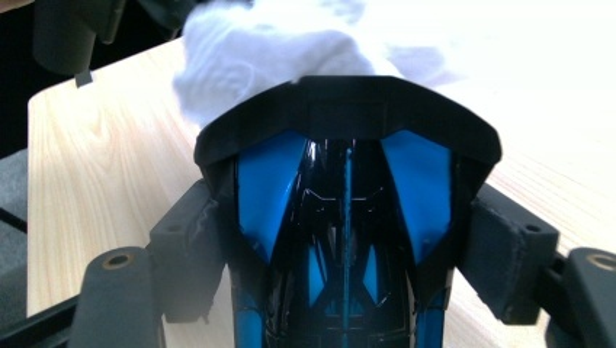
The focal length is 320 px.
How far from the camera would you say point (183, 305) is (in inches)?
2.66

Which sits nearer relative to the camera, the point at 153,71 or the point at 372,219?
the point at 372,219

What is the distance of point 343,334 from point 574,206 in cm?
21.1

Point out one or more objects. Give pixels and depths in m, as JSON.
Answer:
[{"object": "glossy blue-and-black toy car", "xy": [346, 239], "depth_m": 0.075}]

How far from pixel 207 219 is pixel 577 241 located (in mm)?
224

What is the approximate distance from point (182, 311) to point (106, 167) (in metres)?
0.289

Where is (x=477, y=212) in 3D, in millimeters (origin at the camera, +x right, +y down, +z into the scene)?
(41, 9, 75)

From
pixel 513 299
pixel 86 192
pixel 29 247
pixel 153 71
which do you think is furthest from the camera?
pixel 153 71

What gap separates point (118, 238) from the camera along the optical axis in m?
0.242

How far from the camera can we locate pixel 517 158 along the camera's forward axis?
0.786 feet

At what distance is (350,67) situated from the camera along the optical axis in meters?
0.076

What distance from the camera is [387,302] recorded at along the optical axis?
0.078 m

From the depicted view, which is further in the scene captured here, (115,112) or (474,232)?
(115,112)

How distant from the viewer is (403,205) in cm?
7.4

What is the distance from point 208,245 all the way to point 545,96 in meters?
0.328

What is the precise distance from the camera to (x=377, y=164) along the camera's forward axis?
0.072 m

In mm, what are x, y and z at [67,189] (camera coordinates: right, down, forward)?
(-221, 15, 288)

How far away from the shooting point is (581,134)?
247 mm
